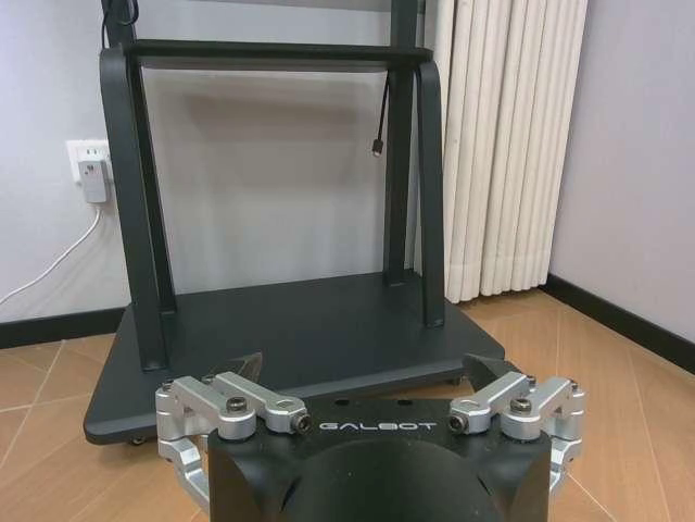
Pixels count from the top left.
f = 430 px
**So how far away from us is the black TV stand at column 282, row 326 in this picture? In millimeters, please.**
853

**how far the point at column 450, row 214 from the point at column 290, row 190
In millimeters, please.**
382

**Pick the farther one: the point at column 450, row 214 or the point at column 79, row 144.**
point at column 450, row 214

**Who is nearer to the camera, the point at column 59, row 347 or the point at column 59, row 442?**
point at column 59, row 442

